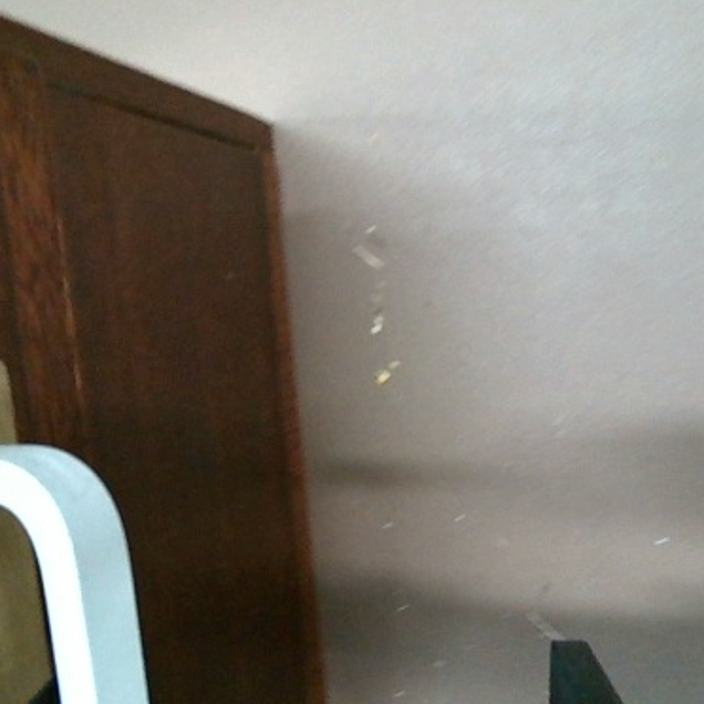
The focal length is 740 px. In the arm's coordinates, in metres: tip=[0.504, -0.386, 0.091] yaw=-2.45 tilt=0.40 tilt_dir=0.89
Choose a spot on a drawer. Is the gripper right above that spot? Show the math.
Drawer: at (55, 402)
Where the gripper would land: (464, 524)
Offset right in the image ~ -0.062 m
Offset up in the image ~ 0.059 m
Image right, in the arm's axes = (cos(yaw), sin(yaw)) = (cos(-2.45), sin(-2.45)) = (-0.770, -0.638)
Image up, in the arm's axes = (-sin(yaw), cos(yaw)) = (0.638, -0.770)
Move = offset right * image right + offset up * image up = -0.062 * (-0.770, -0.638) + 0.059 * (0.638, -0.770) = (0.085, -0.006) m
Goal = tip + move = (0.504, -0.386) + (0.085, -0.006) = (0.589, -0.392) m
Distance to move = sqrt(0.085**2 + (-0.006)**2) = 0.085 m
Lined up (within 0.02 m)? 0.085 >= 0.02, so no
